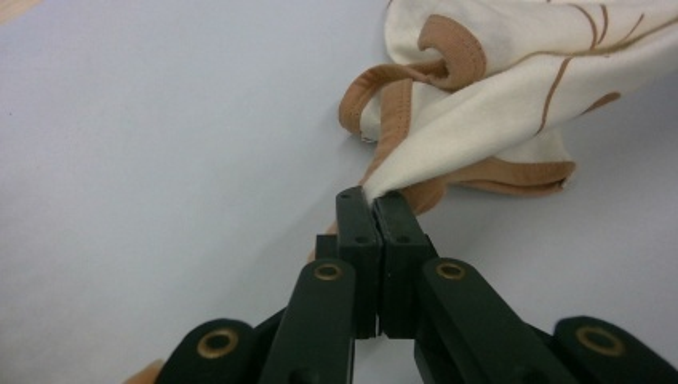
Operator: The spot at pixel (461, 287) is how far from the camera?
[1] 12 cm
[2] 22 cm
[3] 7 cm
Robot: 3
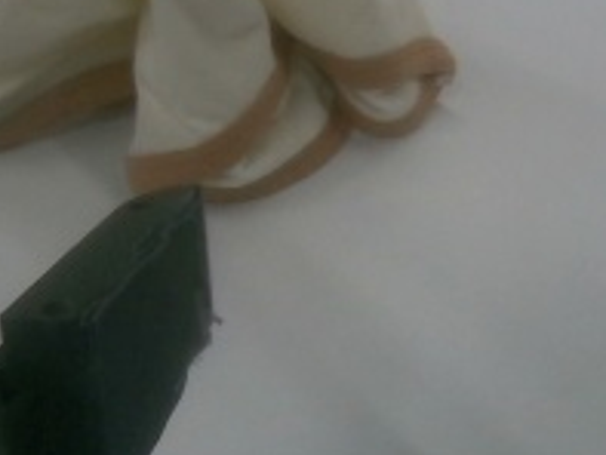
Operator: The spot at pixel (232, 272) is how far from the camera?
[1] 20 cm
[2] 10 cm
Robot: 1
